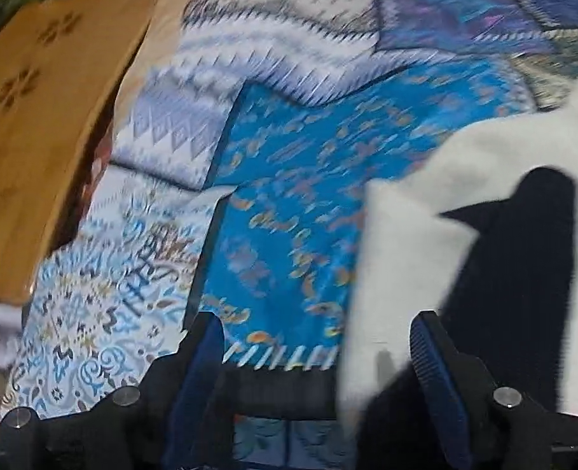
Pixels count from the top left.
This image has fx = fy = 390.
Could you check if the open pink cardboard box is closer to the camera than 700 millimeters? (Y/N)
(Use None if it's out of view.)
None
Locate a brown board with one point. (Use None if it's out of view.)
(10, 167)
I'd like the distance from the camera to point (378, 215). [millimetres]
Approx. 199 millimeters
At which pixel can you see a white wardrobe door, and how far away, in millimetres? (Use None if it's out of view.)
None
